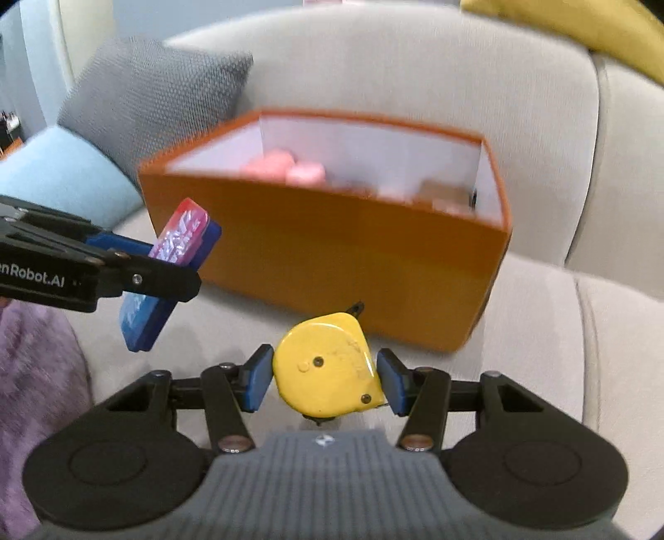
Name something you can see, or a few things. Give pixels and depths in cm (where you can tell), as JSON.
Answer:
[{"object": "yellow tape measure", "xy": [327, 366], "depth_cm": 12.5}, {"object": "light blue cushion", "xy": [70, 178]}, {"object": "purple fabric", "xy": [37, 366]}, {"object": "orange box", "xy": [332, 258], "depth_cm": 21.4}]

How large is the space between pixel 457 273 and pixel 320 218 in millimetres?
91

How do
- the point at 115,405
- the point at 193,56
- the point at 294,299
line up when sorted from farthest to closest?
the point at 193,56, the point at 294,299, the point at 115,405

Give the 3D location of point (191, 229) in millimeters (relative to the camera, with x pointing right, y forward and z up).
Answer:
(-80, 158, 26)

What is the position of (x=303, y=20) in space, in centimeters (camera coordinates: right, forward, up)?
(-5.1, 33.9, 36.4)

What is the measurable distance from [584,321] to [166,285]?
33.4 cm

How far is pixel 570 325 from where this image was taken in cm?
23.3

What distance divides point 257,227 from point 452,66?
0.995 ft

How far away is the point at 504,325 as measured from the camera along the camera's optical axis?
245 millimetres

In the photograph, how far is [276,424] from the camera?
0.207 metres

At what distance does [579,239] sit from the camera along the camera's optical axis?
319 millimetres

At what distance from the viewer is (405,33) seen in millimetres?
306

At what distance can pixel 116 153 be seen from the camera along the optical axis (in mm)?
388

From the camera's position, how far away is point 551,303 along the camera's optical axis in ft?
0.831

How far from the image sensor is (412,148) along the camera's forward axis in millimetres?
350

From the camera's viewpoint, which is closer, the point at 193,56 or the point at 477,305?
the point at 477,305

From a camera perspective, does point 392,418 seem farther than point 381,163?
No

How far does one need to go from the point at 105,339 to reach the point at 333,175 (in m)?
0.350
